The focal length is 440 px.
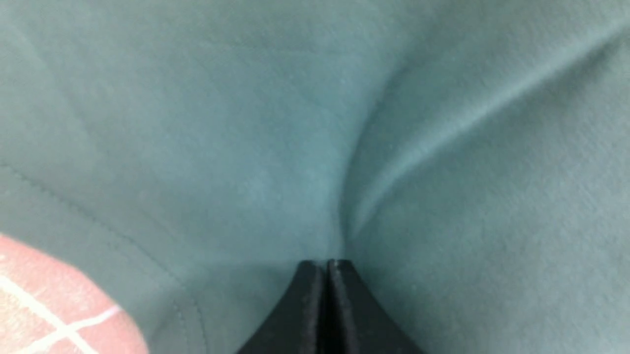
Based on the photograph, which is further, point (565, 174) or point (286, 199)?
point (286, 199)

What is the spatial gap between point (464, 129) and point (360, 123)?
0.077 ft

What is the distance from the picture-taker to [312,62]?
0.10 metres

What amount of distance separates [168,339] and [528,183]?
0.375 ft

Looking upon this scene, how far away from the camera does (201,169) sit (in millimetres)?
113

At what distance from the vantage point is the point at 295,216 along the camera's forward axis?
0.12 m

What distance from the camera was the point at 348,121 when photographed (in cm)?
10.5

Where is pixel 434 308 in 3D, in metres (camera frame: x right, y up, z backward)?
(0.028, -0.030, -0.107)

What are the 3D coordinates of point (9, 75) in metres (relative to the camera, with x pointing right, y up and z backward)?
(-0.069, 0.024, -0.100)

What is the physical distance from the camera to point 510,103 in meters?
0.10

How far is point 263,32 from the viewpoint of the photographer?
3.76 inches

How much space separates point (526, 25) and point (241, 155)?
0.225 ft

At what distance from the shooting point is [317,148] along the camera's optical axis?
0.11 metres

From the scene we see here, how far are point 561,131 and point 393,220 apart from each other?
4.1cm

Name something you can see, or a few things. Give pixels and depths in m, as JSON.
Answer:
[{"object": "fabric", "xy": [245, 123], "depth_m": 0.106}, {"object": "tablecloth", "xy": [49, 305], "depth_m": 0.141}]

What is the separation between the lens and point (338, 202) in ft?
0.38
